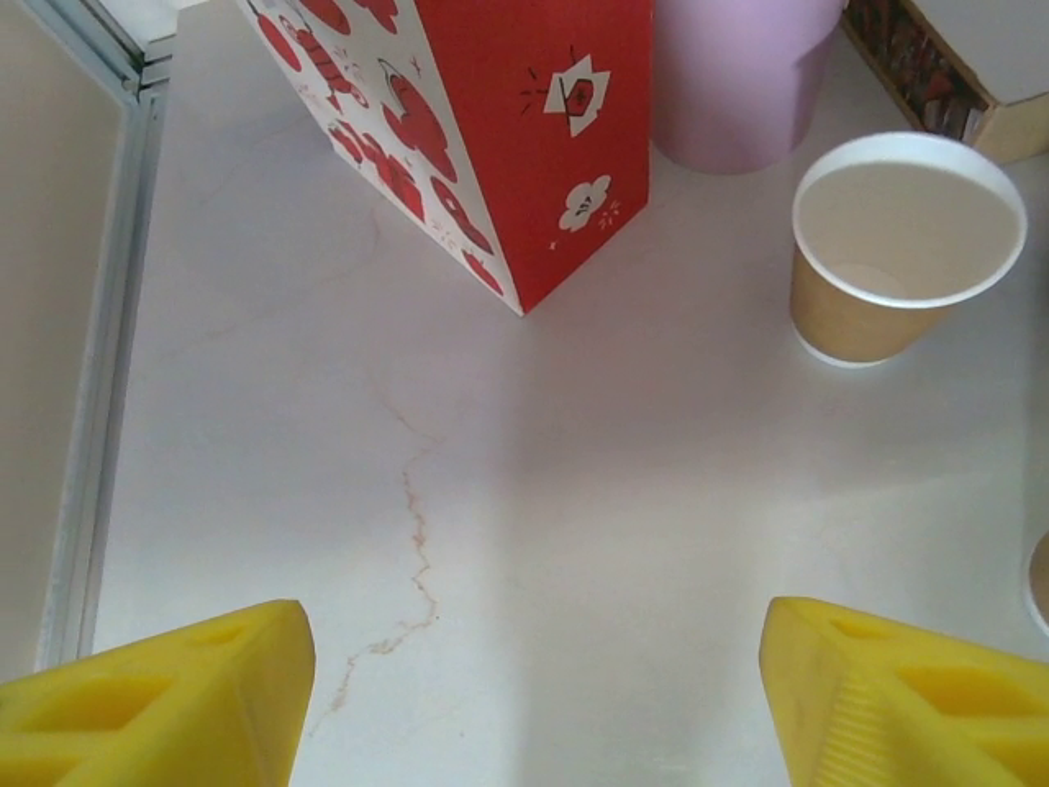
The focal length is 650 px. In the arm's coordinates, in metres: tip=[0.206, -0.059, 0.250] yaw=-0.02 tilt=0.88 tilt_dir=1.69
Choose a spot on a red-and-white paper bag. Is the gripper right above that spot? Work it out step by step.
Red-and-white paper bag: at (492, 131)
Where the gripper would land: (621, 663)
Offset right in the image ≈ -0.032 m
Offset up in the image ≈ 0.197 m
Image right, in the arm's axes = (cos(yaw), sin(yaw)) = (cos(-0.02), sin(-0.02)) = (1.000, -0.020)
Image up, in the arm's axes = (-sin(yaw), cos(yaw)) = (0.020, 1.000)
Move = offset right × image right + offset up × image up = -0.032 × (1.000, -0.020) + 0.197 × (0.020, 1.000) = (-0.028, 0.198) m
New position = tip + move = (0.206, -0.059) + (-0.028, 0.198) = (0.178, 0.139) m
Distance to move = √((-0.028)² + 0.198²) = 0.200 m
Lined up (within 0.02 m)? 0.200 ≥ 0.02, so no
